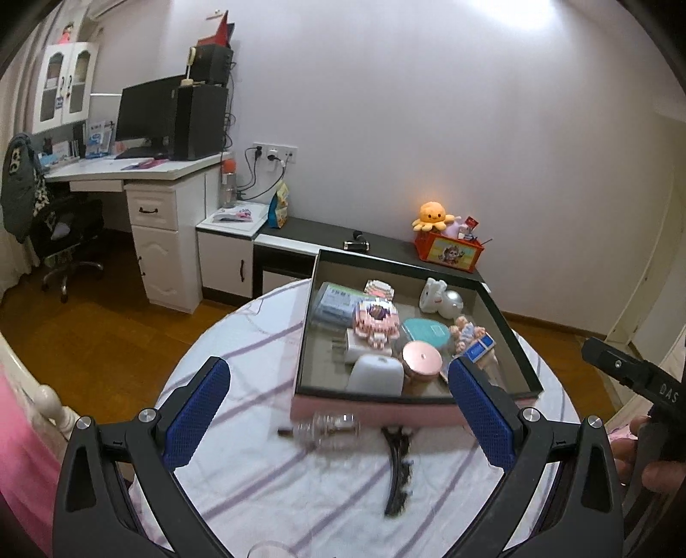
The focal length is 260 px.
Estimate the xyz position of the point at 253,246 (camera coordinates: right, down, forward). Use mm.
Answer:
(-371, -159, 1132)

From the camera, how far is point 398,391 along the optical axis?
0.731 ft

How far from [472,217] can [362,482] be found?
1481 millimetres

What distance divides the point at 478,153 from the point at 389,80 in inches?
23.39

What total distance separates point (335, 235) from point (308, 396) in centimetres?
116.0

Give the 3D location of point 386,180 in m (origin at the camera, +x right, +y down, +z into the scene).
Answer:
(0.259, -0.525, 1.281)

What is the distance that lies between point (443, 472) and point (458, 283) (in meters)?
0.297

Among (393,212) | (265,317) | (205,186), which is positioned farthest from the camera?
(393,212)

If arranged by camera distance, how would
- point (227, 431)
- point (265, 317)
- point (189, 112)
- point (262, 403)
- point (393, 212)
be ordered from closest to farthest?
1. point (227, 431)
2. point (262, 403)
3. point (265, 317)
4. point (189, 112)
5. point (393, 212)

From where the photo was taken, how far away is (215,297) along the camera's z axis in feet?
4.278

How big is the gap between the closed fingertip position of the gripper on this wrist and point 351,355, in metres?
0.148

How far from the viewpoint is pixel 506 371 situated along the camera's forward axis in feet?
0.941

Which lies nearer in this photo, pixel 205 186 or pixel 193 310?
pixel 205 186

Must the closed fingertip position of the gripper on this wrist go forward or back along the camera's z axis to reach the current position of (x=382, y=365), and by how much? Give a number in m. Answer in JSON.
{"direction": "forward", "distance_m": 0.092}

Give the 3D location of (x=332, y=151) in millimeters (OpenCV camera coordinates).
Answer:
(-22, -660, 1221)

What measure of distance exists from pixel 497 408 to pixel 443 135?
4.604 ft

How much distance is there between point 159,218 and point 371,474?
3.713ft

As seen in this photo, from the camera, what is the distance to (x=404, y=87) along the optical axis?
3.305ft

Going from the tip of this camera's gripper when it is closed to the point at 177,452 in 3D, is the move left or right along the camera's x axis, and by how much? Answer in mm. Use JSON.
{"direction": "left", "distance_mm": 48}

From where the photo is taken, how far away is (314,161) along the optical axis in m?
1.254

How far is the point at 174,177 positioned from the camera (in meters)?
0.817

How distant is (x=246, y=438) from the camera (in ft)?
0.624

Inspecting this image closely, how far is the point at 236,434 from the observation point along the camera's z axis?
7.49 inches

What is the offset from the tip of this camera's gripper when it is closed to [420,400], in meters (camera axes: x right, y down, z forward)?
(0.071, 0.065, 0.070)

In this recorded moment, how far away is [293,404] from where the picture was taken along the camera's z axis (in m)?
0.202

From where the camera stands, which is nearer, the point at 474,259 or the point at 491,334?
the point at 491,334
